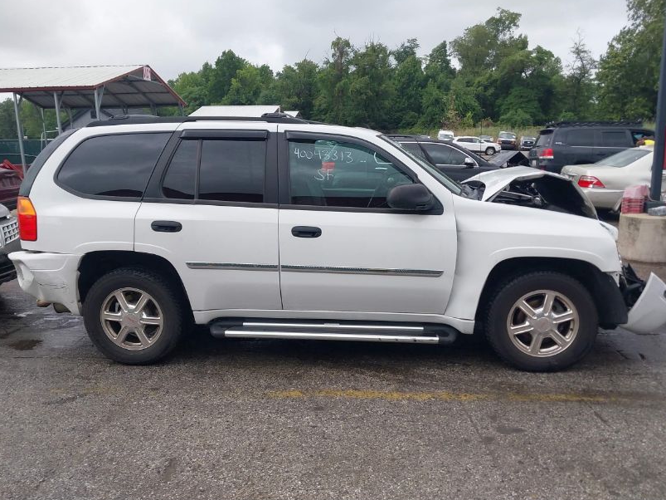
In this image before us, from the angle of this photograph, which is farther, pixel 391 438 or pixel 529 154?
pixel 529 154

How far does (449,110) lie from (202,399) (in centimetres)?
6357

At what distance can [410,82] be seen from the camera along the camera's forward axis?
6630 centimetres

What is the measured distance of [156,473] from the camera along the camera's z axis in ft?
10.3

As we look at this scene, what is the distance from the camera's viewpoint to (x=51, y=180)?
4.61 metres

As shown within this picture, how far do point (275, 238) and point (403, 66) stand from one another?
66.6 meters

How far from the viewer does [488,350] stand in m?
4.94

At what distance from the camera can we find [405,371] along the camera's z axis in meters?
4.48

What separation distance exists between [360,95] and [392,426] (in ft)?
170

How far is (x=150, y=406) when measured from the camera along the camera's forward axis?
12.9ft

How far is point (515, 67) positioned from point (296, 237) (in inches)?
3151

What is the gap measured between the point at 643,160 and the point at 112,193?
10278 mm

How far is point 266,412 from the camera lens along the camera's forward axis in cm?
383

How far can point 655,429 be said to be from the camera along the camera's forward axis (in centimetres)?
354

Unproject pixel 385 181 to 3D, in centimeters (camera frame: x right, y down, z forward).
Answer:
(39, -51, 442)

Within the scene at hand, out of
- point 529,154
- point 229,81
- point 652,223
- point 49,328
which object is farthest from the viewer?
point 229,81

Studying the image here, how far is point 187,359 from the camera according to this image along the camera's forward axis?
481 centimetres

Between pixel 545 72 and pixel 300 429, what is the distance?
269 ft

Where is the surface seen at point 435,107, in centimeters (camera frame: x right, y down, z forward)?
(1121, -1551, 6423)

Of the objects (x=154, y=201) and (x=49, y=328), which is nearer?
(x=154, y=201)

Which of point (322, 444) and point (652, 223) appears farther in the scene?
point (652, 223)

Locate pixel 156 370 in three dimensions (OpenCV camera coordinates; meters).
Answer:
(-1.38, 0.93, 4.58)

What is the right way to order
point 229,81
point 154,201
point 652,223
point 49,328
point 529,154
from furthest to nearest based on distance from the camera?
point 229,81 → point 529,154 → point 652,223 → point 49,328 → point 154,201
